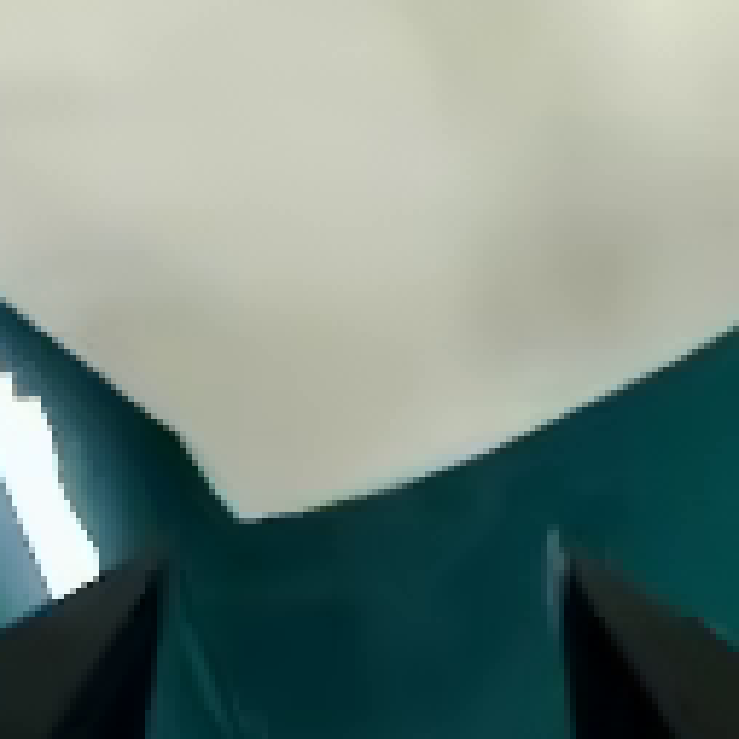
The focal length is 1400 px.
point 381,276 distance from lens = 0.220 meters
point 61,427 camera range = 0.221 meters
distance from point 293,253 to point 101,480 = 0.048 meters
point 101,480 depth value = 0.224 meters
